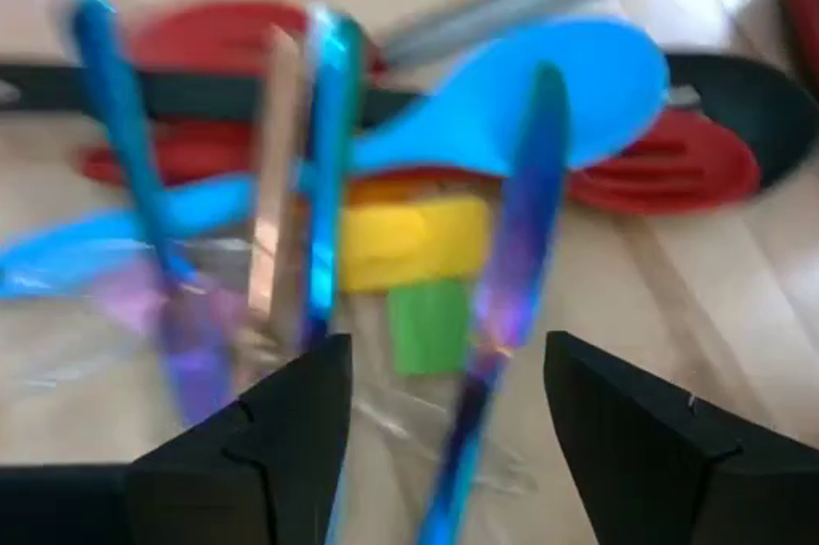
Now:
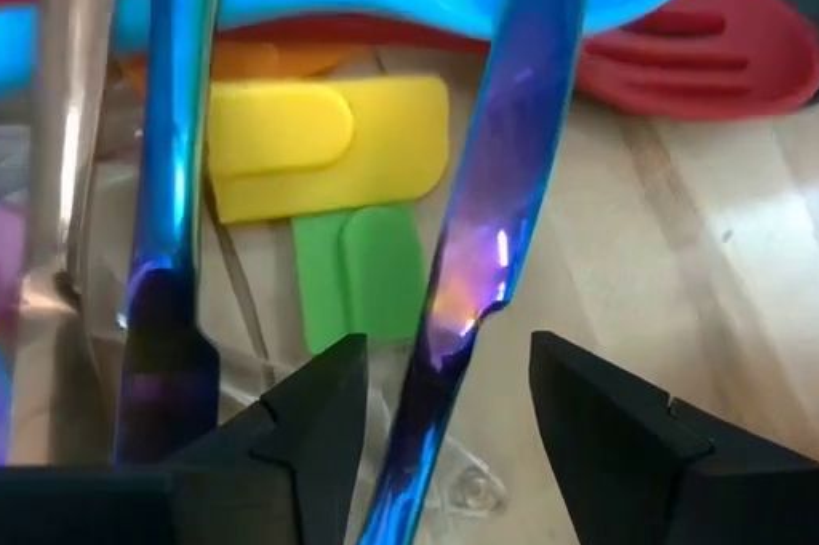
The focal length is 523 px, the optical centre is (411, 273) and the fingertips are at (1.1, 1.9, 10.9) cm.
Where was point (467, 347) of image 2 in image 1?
[493, 367]
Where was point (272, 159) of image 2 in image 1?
[377, 252]
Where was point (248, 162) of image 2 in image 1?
[362, 254]
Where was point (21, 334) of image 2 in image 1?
[240, 364]
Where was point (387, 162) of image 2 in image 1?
[448, 252]
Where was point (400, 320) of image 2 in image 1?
[457, 356]
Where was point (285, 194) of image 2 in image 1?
[384, 273]
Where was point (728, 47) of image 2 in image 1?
[689, 161]
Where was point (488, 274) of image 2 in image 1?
[510, 318]
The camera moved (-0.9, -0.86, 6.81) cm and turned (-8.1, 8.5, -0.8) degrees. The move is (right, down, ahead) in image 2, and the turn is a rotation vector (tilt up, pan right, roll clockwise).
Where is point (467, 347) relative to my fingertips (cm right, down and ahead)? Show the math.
In image 1: (493, 367)
Lens distortion: small
Without the rotation = (493, 367) rotated by (8.1, -8.5, 0.8) degrees = (413, 292)
Shift in y = 292 - 347 = -55 px
Pixels from centre = 292 - 273 = 19 px
Depth = (focal length × move down - pixels from centre × move ahead) / shift = (523 × (-0.86) - 19 × 6.81) / (-55) = (-449.78 - 129.39) / (-55) = -579.17 / (-55) = 10.5 cm
Right of the camera = (x - centre x) × depth / focal length = (467 - 411) × 10.5 / 523 = 1.1 cm
Down from the camera = (y - centre y) × depth / focal length = (347 - 273) × 10.5 / 523 = 1.5 cm
Offset = (right, down, depth) - fingertips = (1.1, 1.5, 10.5) - (1.1, 1.9, 10.9) = (0.0, -0.4, -0.4) cm
Is that point where the fingertips would close? yes
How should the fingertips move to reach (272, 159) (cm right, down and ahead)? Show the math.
In image 1: (377, 252)
Lens distortion: small
Without the rotation = (377, 252) rotated by (8.1, -8.5, 0.8) degrees = (297, 175)
Shift in x = 297 - 272 = 25 px
Pixels from centre = 297 - 411 = -114 px
Depth = (focal length × move right - pixels from centre × move ahead) / shift = (523 × (-0.9) - (-114) × 6.81) / 25 = (-470.7 - (-776.34)) / 25 = 305.64 / 25 = 12.2 cm
Right of the camera = (x - centre x) × depth / focal length = (272 - 411) × 12.2 / 523 = -3.2 cm
Down from the camera = (y - centre y) × depth / focal length = (159 - 273) × 12.2 / 523 = -2.7 cm
Offset = (right, down, depth) - fingertips = (-3.2, -2.7, 12.2) - (1.1, 1.9, 10.9) = (-4.3, -4.6, 1.3) cm
Is that point where the fingertips would close? no
